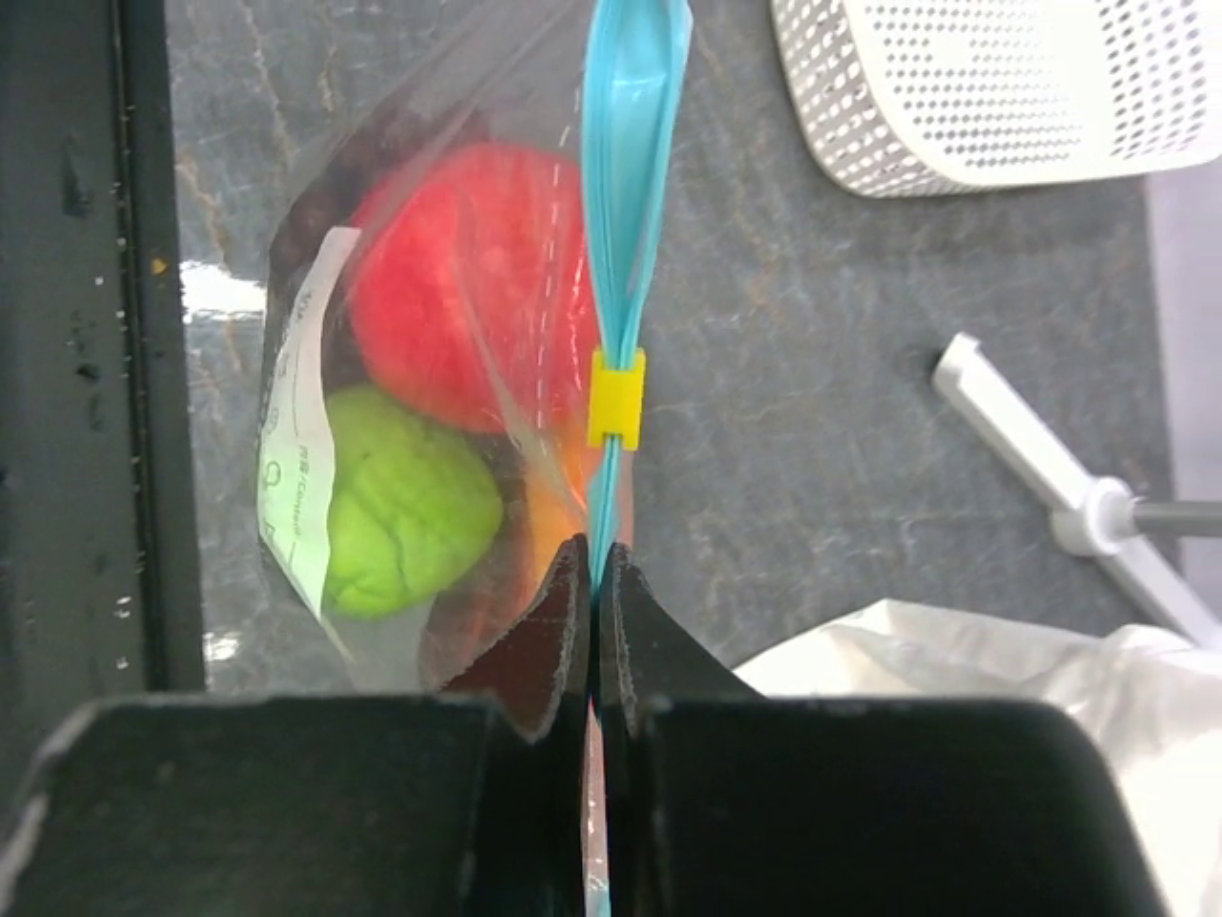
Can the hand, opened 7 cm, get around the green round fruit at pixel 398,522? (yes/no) Yes
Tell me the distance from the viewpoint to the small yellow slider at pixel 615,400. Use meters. 0.108 m
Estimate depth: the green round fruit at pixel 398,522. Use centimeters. 19.4 cm
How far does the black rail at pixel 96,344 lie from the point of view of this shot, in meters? 0.303 m
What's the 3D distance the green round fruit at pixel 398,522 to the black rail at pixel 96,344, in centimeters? 19.9 cm
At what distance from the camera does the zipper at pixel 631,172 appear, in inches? 4.1 in
